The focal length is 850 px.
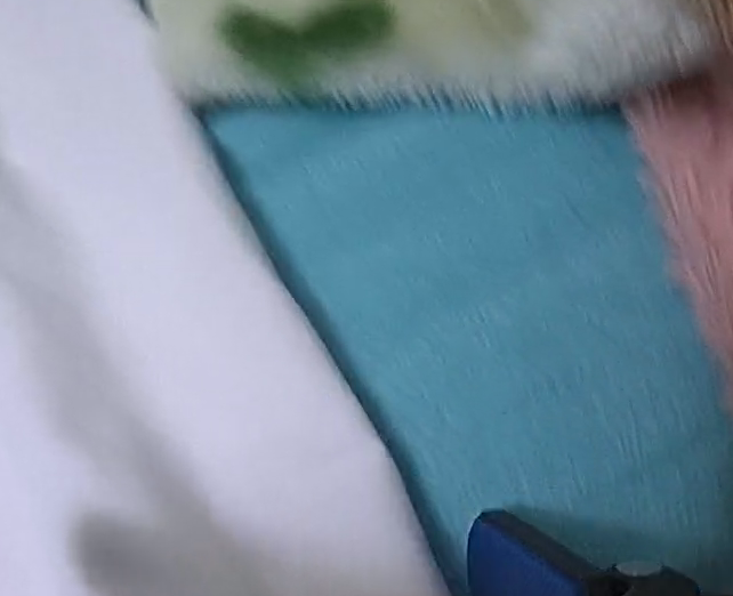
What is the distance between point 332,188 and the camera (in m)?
0.21

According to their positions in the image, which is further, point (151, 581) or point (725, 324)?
point (151, 581)

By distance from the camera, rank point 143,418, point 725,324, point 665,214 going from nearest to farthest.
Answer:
point 725,324 → point 665,214 → point 143,418

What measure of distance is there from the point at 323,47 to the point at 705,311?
0.354ft

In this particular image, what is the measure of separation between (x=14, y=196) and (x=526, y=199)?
148mm

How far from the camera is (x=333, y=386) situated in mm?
181

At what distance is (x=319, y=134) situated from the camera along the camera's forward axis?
0.21m

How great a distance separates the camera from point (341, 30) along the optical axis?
0.657 ft

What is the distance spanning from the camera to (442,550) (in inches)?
6.45

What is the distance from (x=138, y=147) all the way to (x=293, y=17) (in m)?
0.06

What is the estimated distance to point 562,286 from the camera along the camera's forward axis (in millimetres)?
178

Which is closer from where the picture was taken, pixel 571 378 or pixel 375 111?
pixel 571 378

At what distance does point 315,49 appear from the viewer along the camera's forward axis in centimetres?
20.1

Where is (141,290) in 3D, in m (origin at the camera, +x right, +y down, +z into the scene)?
(-0.056, -0.002, 0.207)

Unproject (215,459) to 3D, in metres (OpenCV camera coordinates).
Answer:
(-0.033, 0.036, 0.184)

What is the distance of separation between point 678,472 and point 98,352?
13.9 cm

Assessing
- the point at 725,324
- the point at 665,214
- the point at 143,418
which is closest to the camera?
the point at 725,324

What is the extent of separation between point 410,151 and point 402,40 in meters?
0.03

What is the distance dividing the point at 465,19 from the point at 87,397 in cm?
13.0

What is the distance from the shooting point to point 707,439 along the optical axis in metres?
0.15

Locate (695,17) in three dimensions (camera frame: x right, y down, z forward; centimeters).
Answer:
(5.5, -4.5, 12.5)

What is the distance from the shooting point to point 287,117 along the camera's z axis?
218 millimetres

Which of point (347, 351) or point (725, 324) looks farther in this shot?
point (347, 351)
